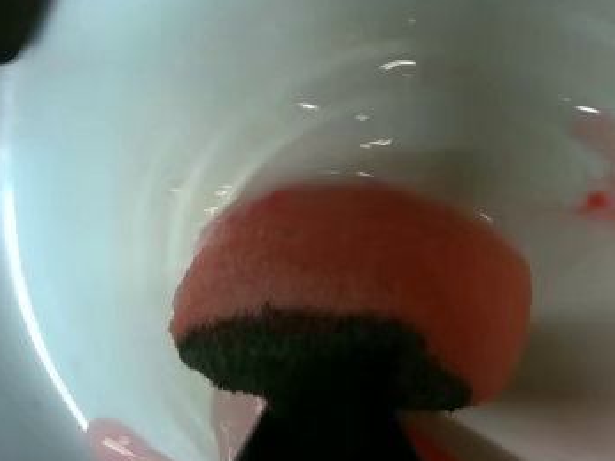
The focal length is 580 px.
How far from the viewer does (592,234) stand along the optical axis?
81 millimetres

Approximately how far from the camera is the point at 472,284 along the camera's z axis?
0.272 ft

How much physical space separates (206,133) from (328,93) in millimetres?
21

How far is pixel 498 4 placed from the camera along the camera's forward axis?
7.3 cm

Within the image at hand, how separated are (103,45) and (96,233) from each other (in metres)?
0.033

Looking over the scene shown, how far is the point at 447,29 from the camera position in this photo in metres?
0.076

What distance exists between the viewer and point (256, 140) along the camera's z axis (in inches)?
3.51

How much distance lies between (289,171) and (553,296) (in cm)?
4.4

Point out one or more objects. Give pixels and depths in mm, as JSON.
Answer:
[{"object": "red sponge", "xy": [358, 279], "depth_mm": 80}]

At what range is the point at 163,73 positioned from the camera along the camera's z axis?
89 millimetres

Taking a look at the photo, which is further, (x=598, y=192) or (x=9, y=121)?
(x=9, y=121)

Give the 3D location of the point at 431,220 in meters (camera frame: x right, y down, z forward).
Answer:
(0.018, -0.001, 0.084)

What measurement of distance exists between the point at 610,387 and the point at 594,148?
0.039 meters

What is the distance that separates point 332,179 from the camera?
0.087 metres

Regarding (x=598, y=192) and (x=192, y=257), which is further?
(x=192, y=257)

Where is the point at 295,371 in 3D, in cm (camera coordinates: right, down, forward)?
(-0.2, 2.0, 8.2)

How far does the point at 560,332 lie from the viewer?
0.288 feet
